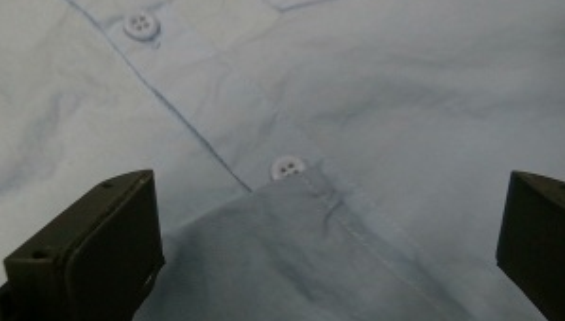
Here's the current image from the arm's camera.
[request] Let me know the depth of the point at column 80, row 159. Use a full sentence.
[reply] The point at column 80, row 159 is at a depth of 0.124 metres.
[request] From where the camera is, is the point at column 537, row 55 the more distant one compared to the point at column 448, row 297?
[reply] yes
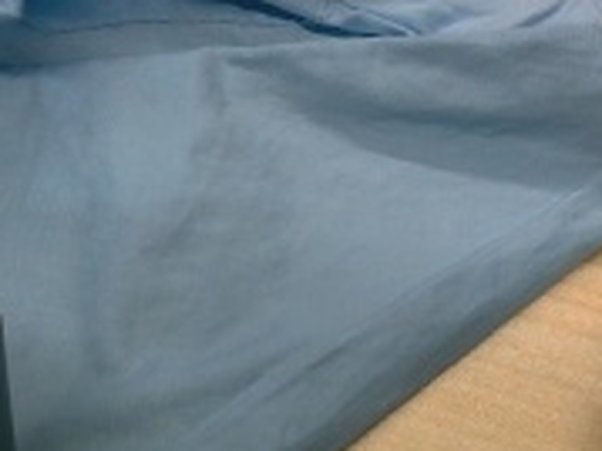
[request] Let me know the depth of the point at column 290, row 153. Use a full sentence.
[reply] The point at column 290, row 153 is at a depth of 0.104 metres.
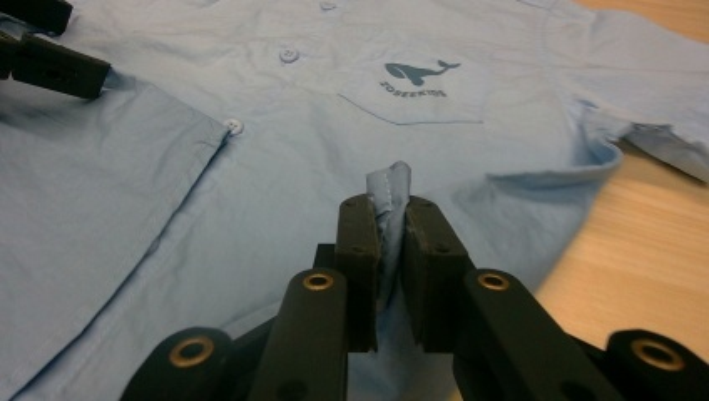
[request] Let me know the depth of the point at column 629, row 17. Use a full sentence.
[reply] The point at column 629, row 17 is at a depth of 0.292 metres.
